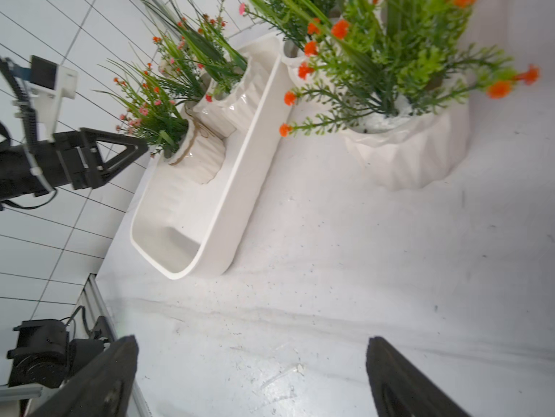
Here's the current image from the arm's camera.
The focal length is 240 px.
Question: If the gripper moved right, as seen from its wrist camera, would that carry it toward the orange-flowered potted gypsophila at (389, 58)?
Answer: Yes.

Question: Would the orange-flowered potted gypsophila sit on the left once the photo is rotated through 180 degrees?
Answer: Yes.

